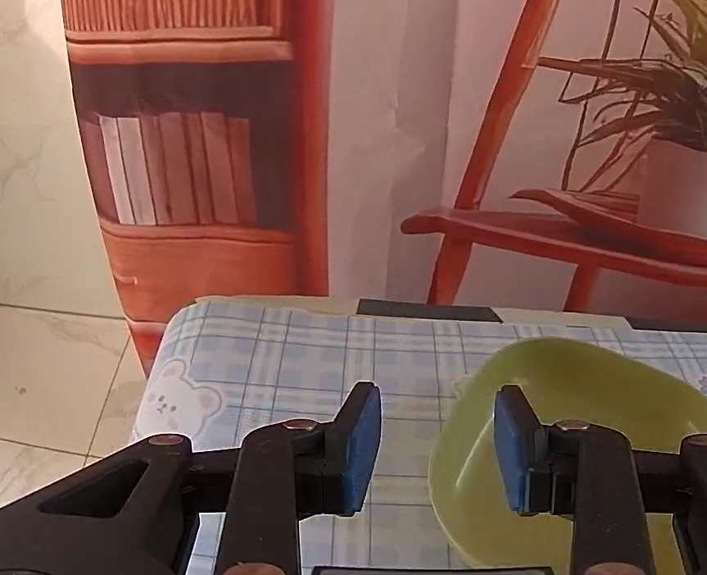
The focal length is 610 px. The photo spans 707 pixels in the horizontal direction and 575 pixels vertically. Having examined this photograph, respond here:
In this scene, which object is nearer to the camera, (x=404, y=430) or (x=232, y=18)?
(x=404, y=430)

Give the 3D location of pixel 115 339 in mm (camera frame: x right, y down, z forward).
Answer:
(-418, 94, 1018)

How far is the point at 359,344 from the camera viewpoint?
36.5 centimetres

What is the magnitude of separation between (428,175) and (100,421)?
690mm

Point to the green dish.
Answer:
(576, 420)

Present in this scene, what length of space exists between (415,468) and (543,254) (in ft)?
0.974

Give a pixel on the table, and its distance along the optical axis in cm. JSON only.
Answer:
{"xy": [281, 353], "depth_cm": 35.4}

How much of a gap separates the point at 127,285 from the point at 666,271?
1.697 ft

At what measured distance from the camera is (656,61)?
39.2 centimetres

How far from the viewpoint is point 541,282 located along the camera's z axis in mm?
551

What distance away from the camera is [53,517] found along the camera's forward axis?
7.0 centimetres

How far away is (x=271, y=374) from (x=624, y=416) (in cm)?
19.5

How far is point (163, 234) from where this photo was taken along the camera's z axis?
531mm

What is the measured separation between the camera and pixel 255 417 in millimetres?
317

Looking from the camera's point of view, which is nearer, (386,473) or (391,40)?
(386,473)

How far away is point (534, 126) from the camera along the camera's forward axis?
44.6 centimetres

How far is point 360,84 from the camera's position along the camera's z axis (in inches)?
16.86

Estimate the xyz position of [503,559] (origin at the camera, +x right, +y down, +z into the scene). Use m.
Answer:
(0.060, 0.116, 0.235)

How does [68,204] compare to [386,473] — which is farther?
[68,204]
